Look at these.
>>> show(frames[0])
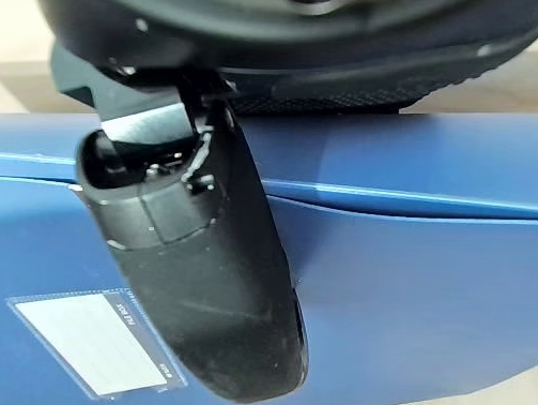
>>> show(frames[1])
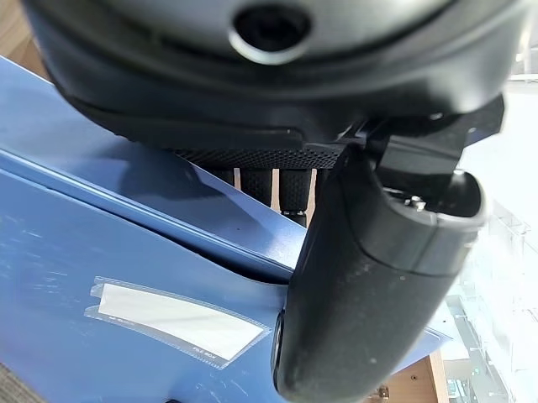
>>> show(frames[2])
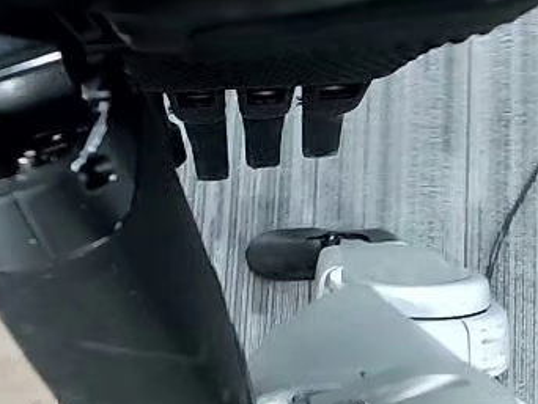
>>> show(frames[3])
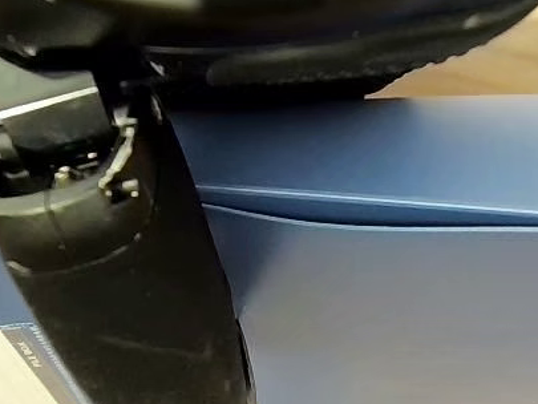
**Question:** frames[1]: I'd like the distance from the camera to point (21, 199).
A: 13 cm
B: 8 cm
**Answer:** B

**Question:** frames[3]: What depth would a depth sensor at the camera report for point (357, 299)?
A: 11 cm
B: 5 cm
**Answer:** A

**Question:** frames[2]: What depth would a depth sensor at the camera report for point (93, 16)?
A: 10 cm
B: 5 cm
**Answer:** B

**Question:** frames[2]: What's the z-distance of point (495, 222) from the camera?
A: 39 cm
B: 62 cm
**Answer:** B

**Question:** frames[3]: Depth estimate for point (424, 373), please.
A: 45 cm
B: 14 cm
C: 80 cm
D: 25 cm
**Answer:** B

